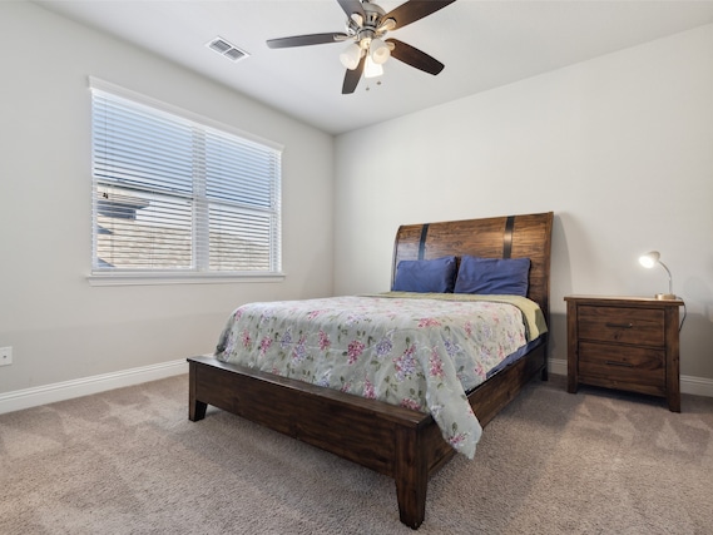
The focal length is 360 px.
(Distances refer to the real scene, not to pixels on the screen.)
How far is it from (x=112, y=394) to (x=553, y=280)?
3634mm

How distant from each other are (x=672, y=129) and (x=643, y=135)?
0.57ft

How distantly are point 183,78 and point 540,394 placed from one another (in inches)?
155

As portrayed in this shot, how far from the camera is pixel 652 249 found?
268 cm

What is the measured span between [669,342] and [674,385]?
0.86 feet

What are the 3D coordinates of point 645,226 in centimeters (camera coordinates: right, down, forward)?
(225, -32, 271)

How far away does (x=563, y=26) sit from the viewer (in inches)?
101

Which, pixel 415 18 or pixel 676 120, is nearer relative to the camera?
pixel 415 18

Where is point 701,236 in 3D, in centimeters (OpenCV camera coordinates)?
(250, -23, 252)

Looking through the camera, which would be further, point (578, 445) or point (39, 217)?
point (39, 217)

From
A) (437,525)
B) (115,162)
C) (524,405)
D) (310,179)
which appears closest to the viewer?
(437,525)

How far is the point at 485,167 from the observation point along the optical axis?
3.51m

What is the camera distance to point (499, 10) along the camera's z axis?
2.42 m

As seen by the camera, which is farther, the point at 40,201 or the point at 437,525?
the point at 40,201

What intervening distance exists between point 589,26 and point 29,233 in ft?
13.6

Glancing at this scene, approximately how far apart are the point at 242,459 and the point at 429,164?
128 inches

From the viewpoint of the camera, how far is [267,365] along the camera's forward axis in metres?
1.94

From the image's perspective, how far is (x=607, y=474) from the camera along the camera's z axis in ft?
5.03

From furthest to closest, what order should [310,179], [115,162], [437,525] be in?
[310,179] > [115,162] > [437,525]

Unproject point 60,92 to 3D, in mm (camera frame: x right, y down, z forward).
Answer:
(-2063, -1229, 2603)

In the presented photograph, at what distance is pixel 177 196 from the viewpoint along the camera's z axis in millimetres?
3240

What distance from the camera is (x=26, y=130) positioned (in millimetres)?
2465

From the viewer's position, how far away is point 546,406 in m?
2.32
